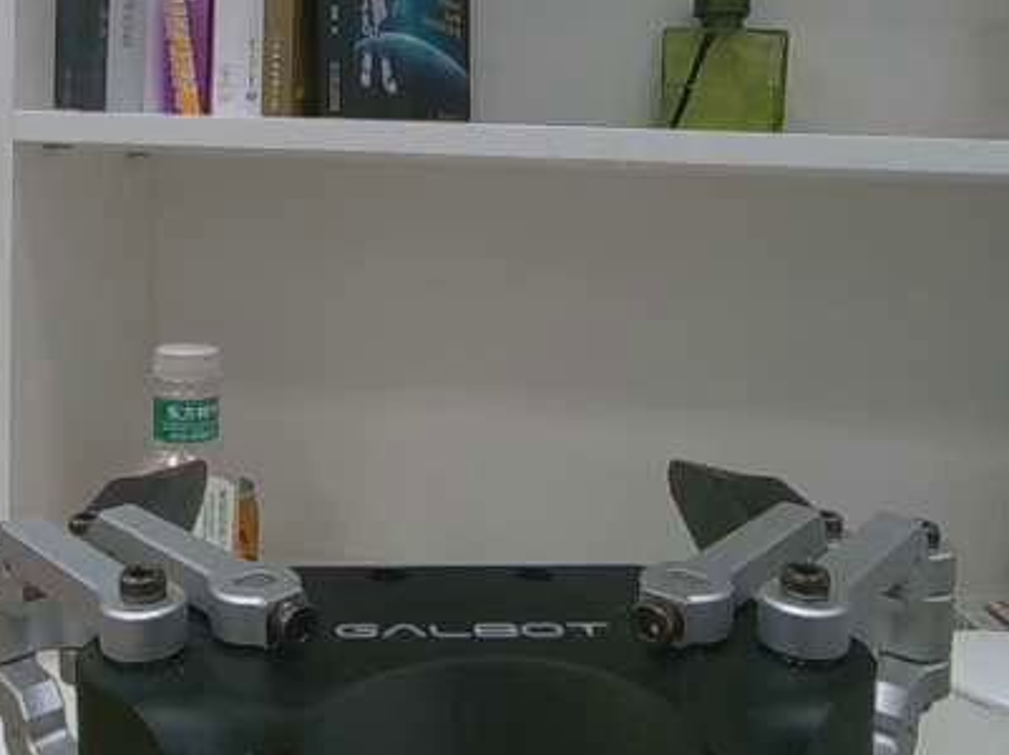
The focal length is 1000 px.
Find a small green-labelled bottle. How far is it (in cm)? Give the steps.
Location: (723, 69)
Edge pixels: (657, 55), (785, 63)
Span in pixels = sqrt((785 - 657)^2 + (63 - 55)^2) = 128 px
True span ≈ 9.2 cm
Depth = focal length * true span / span in pixels = 1000 * 9.2 / 128 = 71.9 cm
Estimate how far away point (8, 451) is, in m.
0.595
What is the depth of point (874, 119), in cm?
75.4
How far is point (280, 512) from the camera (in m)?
0.825
